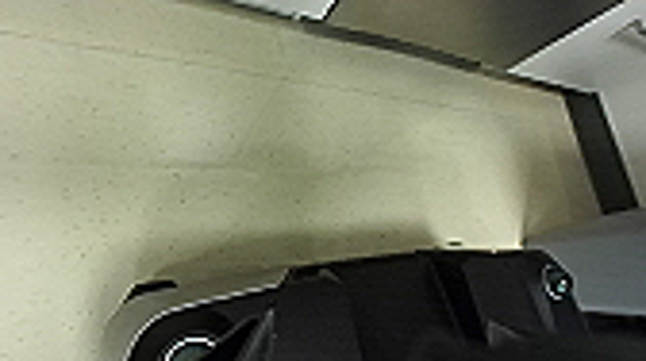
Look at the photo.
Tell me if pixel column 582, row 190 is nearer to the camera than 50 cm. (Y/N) N
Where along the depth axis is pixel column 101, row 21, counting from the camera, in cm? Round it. Approx. 65 cm
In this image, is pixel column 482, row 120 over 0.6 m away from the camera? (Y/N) Y
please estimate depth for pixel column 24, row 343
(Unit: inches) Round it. Approx. 19 in
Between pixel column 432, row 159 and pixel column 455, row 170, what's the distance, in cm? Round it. Approx. 9 cm
